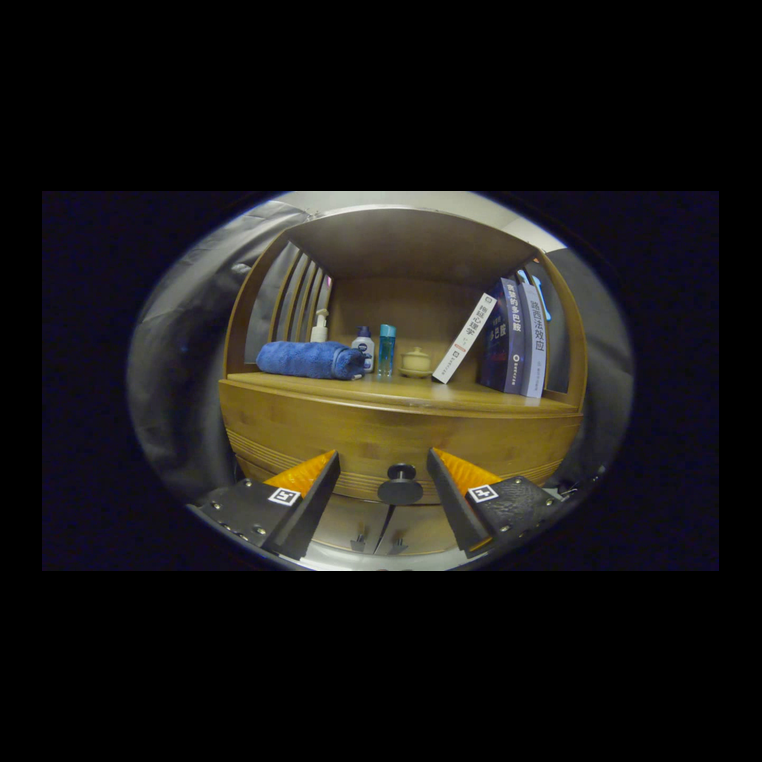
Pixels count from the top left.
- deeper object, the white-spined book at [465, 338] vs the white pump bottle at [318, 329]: the white pump bottle
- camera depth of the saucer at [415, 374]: 39.2 cm
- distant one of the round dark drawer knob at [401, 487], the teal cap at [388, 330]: the teal cap
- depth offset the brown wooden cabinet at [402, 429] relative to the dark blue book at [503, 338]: -12.1 cm
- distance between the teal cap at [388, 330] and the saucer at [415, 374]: 13.8 cm
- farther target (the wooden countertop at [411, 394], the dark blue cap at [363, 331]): the dark blue cap
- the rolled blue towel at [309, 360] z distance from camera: 22.0 cm
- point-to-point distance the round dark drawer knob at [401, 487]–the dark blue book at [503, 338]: 32.6 cm
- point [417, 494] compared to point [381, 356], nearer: point [417, 494]
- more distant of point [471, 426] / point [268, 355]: point [268, 355]
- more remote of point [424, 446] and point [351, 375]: point [351, 375]
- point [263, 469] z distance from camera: 15.9 cm
